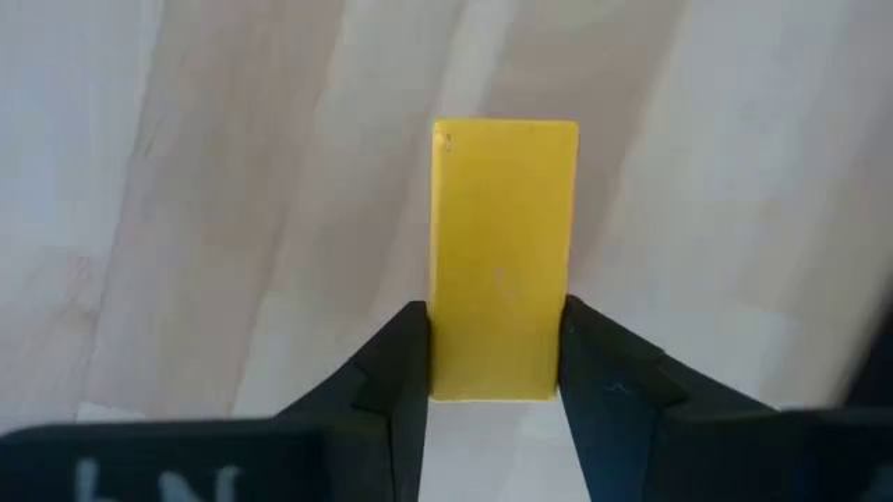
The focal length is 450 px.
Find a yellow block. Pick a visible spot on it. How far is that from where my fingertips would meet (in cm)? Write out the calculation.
Where the fingertips would meet: at (492, 327), depth ≈ 10.9 cm
Yellow block: at (504, 162), depth ≈ 9.2 cm
Ahead = object depth - fingertip depth = 9.2 - 10.9 = -1.7 cm
Right of the fingertips ≈ 0.1 cm
Down from the fingertips ≈ -3.7 cm
Total distance = √(ahead² + right² + down²) = √((-1.7)² + 0.1² + (-3.7)²) = 4.1 cm
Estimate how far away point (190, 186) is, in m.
0.132
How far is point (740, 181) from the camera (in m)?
0.137
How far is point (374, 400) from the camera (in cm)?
6.2
